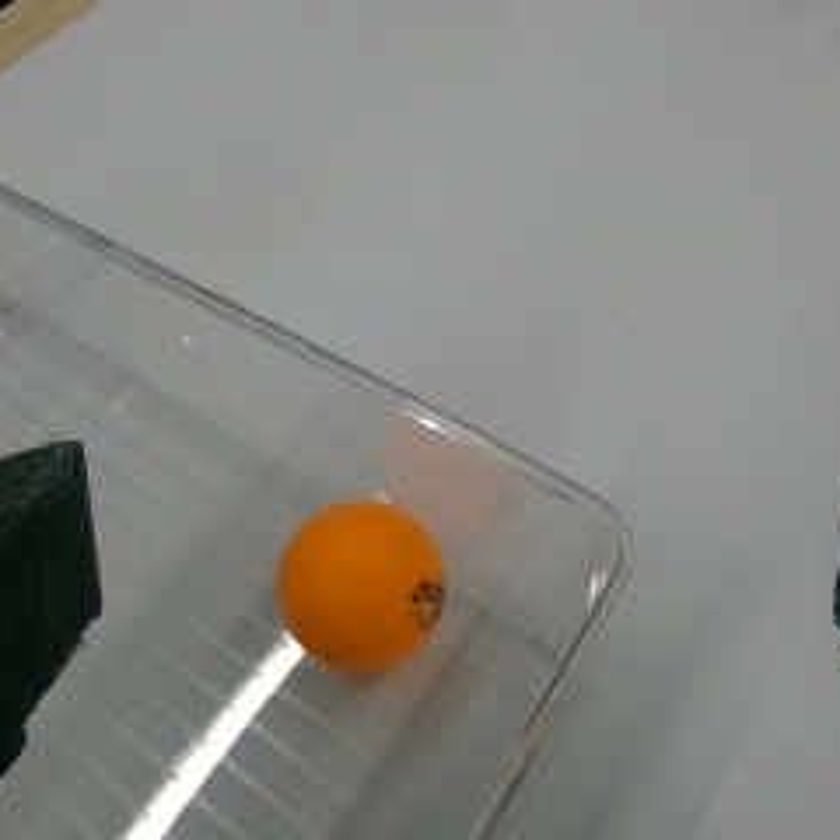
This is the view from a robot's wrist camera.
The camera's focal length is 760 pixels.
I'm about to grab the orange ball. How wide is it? 37 millimetres
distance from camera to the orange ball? 164 millimetres
